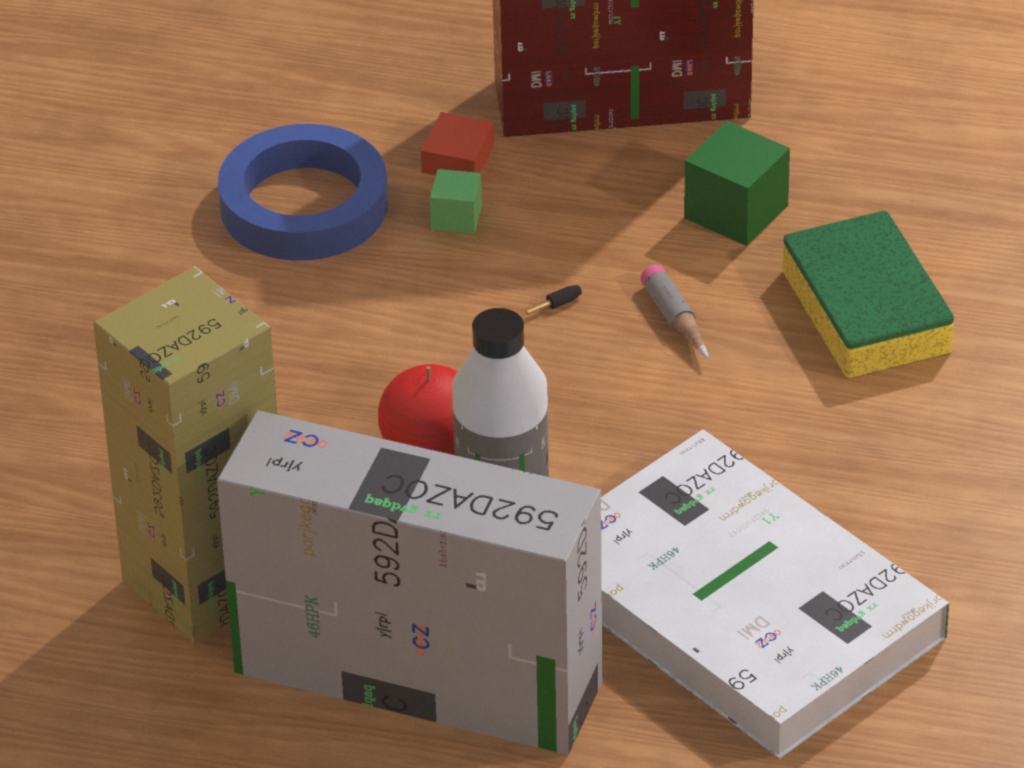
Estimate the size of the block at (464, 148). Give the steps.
Real size ≈ 4.3 cm
Edge pixels: (426, 141), (489, 153)
Apparent size = sqrt((489 - 426)^2 + (153 - 141)^2) = 64 px
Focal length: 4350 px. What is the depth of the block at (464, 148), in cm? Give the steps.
Distance = focal length * real size / apparent size = 4350 * 4.3 / 64 = 292.3 cm
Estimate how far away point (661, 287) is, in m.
2.74
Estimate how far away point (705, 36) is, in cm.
283.8
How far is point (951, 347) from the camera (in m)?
2.71
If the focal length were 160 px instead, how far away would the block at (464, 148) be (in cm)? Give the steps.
Distance = focal length * real size / apparent size = 160 * 4.3 / 64 = 10.8 cm
